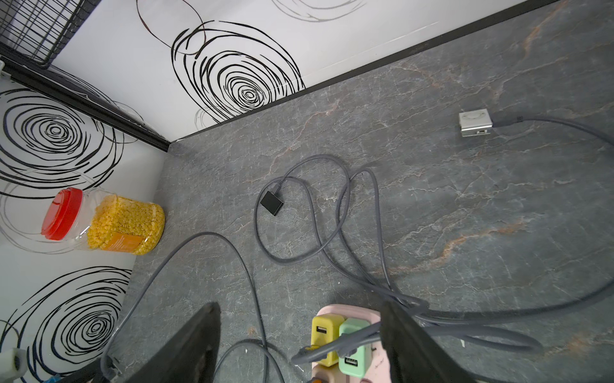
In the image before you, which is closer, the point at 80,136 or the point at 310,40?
the point at 310,40

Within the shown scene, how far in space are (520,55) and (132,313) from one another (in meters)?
0.895

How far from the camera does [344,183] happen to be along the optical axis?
35.1 centimetres

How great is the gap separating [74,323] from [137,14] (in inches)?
28.05

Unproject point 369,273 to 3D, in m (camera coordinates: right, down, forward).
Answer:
(0.093, 0.104, 0.291)

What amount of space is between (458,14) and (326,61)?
8.58 inches

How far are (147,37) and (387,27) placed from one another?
1.536 ft

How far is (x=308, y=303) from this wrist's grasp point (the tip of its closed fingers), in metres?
0.252

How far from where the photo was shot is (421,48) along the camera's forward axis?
1.186 feet

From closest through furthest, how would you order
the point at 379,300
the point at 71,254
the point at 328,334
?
the point at 328,334, the point at 379,300, the point at 71,254

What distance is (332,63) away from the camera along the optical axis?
439 mm

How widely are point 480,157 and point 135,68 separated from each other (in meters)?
0.712

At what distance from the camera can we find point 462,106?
0.293m

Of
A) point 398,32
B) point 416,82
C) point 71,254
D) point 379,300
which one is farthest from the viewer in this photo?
point 71,254

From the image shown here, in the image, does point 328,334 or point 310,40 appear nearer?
point 328,334

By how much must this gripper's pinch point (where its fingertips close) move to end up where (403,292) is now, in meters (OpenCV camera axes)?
(0.127, 0.067, 0.170)

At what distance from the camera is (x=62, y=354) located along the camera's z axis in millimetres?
539

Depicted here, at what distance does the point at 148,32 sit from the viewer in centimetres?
42.9

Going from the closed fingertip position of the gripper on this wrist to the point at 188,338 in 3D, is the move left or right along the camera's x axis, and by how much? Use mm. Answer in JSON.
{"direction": "left", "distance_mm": 37}

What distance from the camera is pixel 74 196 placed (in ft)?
1.518

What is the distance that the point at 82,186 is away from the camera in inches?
23.53

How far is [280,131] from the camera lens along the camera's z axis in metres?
0.468

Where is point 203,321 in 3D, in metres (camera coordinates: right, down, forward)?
(-0.036, 0.045, 0.079)

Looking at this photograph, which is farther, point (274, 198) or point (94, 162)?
point (94, 162)

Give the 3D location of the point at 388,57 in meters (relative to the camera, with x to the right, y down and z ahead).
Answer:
(0.162, -0.230, 0.397)

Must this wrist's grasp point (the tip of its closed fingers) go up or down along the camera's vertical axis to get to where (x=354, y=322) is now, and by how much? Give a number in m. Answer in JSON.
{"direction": "down", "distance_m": 0.079}

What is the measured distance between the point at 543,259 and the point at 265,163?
0.421 metres
